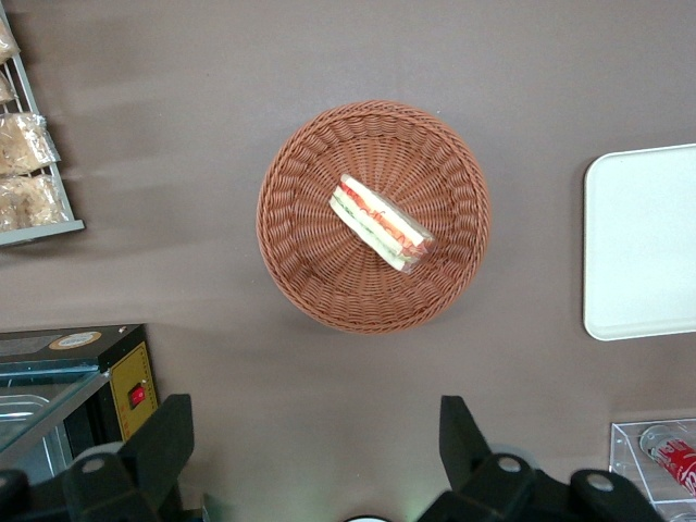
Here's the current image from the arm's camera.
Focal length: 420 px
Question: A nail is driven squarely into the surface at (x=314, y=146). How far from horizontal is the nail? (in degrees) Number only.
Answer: 30

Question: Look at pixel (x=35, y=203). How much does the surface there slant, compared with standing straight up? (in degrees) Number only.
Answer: 78

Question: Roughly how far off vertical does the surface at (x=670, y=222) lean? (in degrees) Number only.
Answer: 89

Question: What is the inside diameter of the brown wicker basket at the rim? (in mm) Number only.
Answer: 274

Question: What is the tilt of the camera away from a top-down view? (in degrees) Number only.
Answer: 12

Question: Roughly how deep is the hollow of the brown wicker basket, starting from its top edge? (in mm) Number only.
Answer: 45

